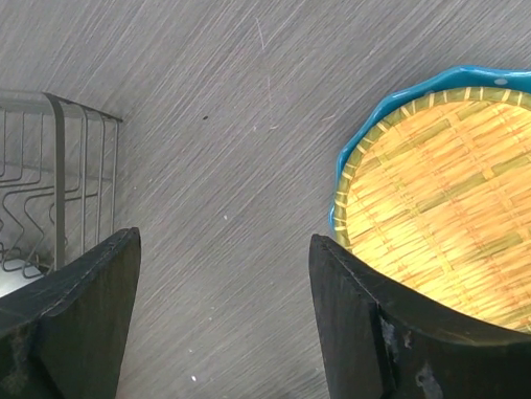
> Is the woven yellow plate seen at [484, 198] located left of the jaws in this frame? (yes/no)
no
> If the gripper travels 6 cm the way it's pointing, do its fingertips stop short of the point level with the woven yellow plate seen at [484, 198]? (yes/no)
yes
